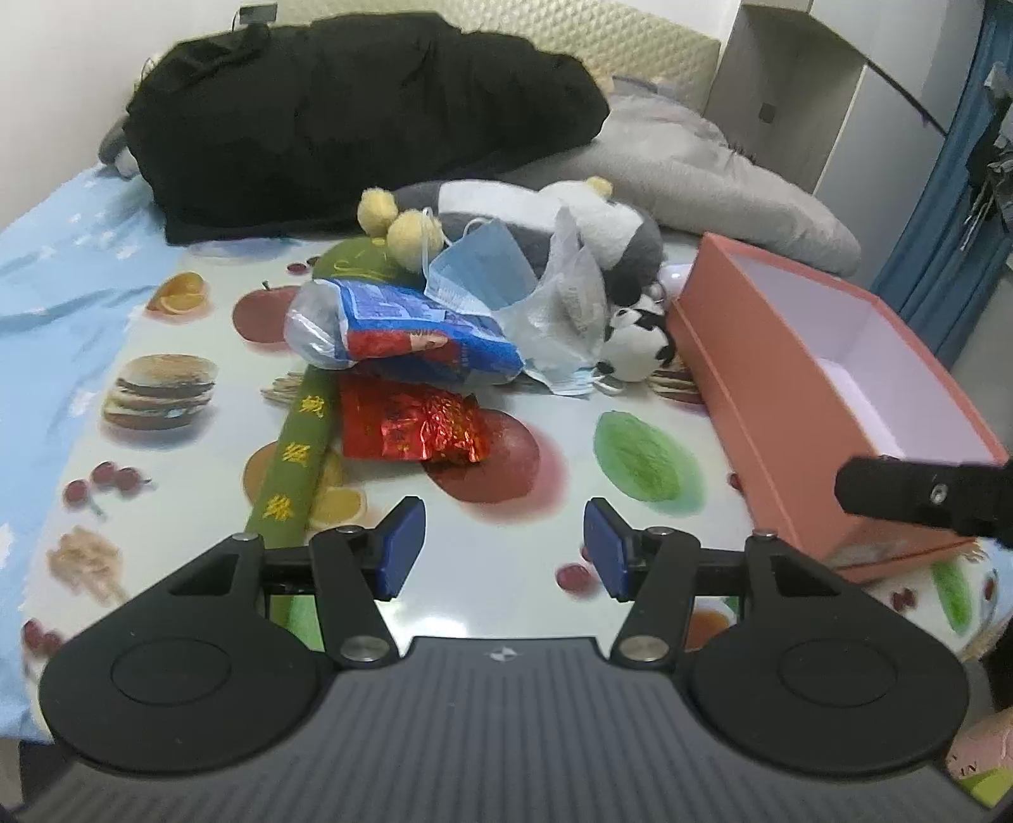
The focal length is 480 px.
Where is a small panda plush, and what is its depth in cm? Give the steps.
Pixel: (638, 347)
Edges: (614, 312), (649, 375)
Size in the image = sqrt((649 - 614)**2 + (375 - 312)**2) = 72 px
True size ~ 6.1 cm
Distance from the camera = focal length * true size / size in the image = 480 * 6.1 / 72 = 40.7 cm
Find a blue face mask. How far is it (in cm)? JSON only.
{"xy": [483, 273], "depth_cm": 35.9}
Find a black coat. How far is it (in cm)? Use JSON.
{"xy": [258, 130], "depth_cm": 41.5}
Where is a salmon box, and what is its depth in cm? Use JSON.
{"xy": [807, 373], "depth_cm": 28.8}
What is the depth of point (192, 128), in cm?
38.8
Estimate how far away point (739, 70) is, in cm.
153.5
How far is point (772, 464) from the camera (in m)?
0.32
